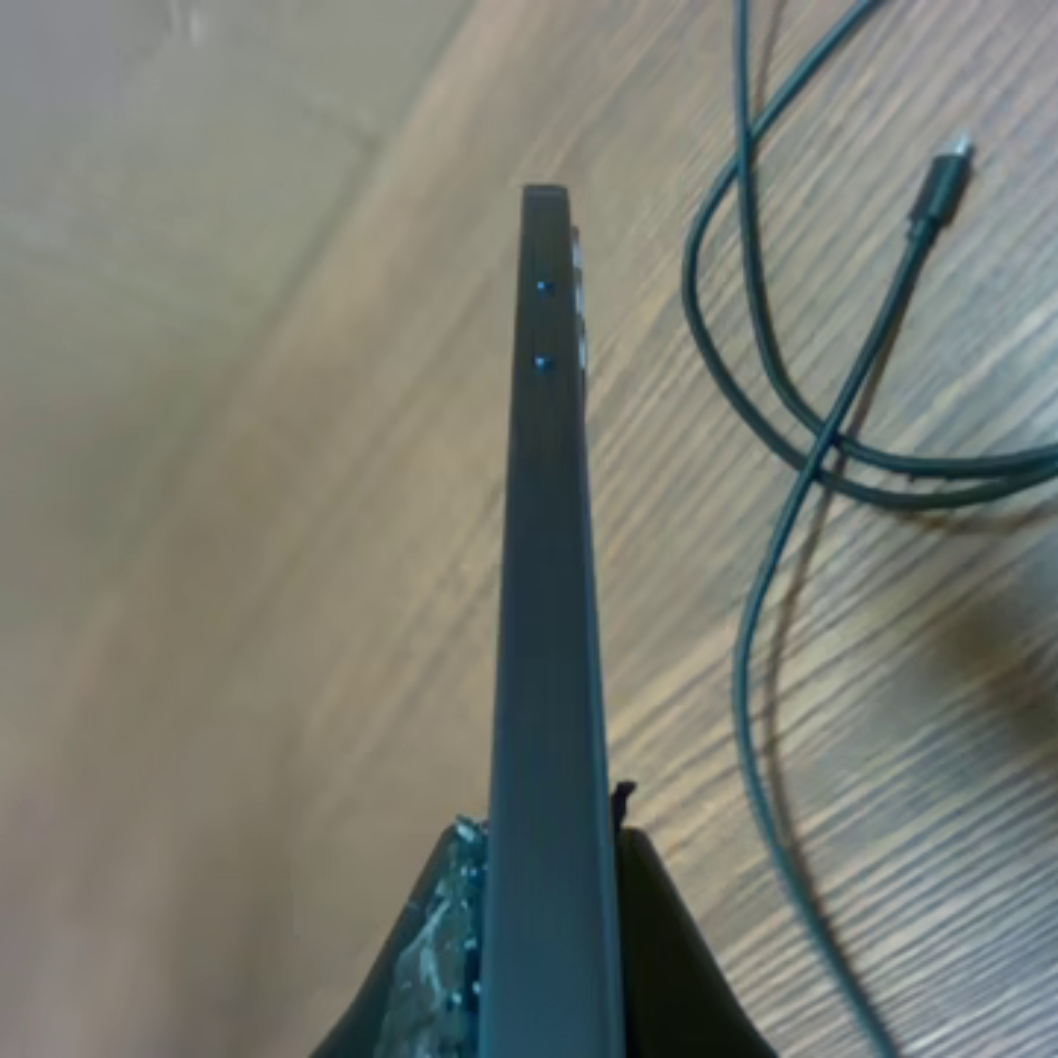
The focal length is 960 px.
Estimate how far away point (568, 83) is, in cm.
43.6
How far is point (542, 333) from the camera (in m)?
0.13
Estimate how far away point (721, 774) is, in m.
0.30
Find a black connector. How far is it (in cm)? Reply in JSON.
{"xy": [941, 192], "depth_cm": 28.3}
